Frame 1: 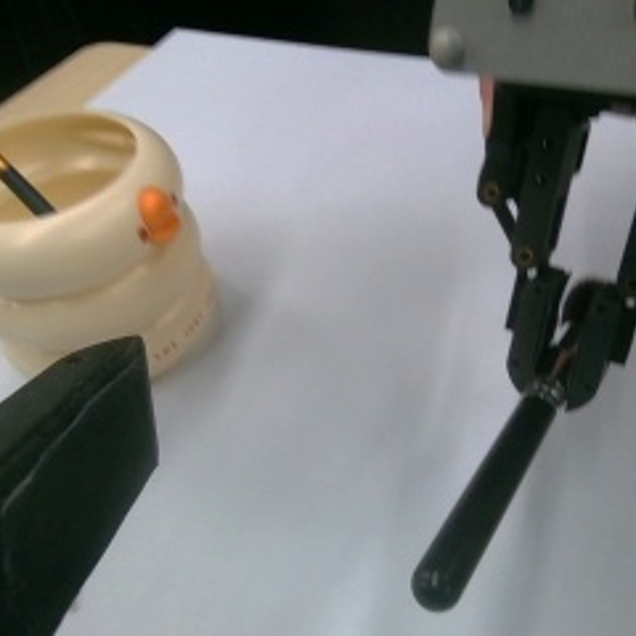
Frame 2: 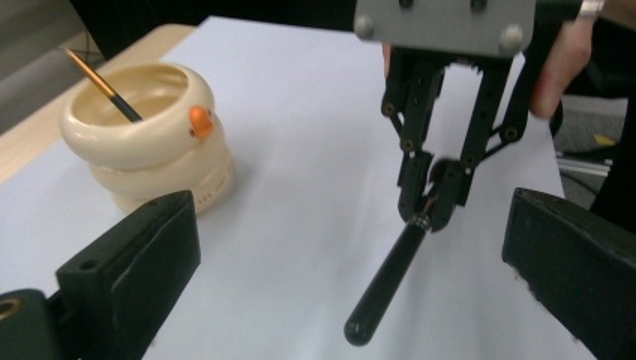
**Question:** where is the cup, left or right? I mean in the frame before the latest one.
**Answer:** left

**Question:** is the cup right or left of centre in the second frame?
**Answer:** left

